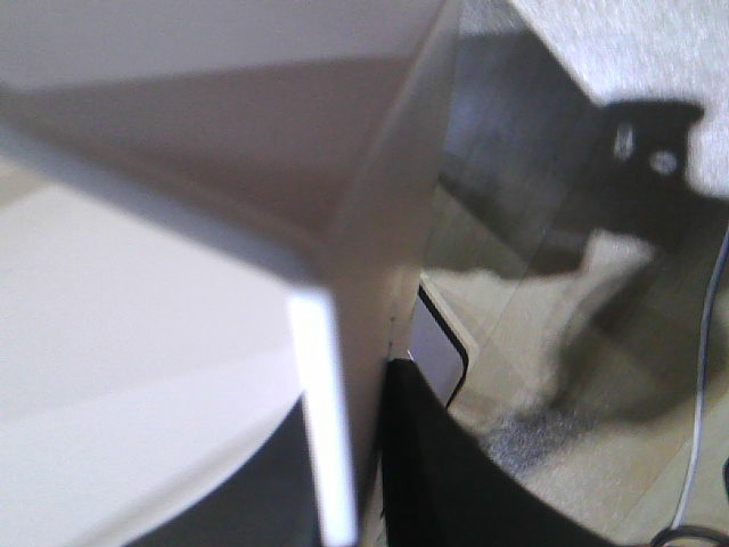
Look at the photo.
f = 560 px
At what distance from the camera does the point at (114, 482) appear (mm)? No need to be exact. Answer: Around 247 mm.
How far into the scene is the point at (402, 104), counting from the camera (mm)? No need to be exact. Answer: Around 96 mm.
Which is closer: the point at (27, 470), the point at (616, 447)? Answer: The point at (27, 470).
what's the real distance the point at (114, 482) to the point at (616, 447)
Answer in mm. No need to be exact. Answer: Around 599 mm.
What depth would a depth sensor at the camera report for the point at (223, 64) (mm)? No need to be exact. Answer: Around 100 mm.
Would you say the point at (451, 460) is behind the point at (554, 185), depth-wise, from the camera's view? Answer: No.
Please give distance of the point at (554, 185) from the point at (223, 64). Answer in mm. No need to be exact. Answer: Around 629 mm.
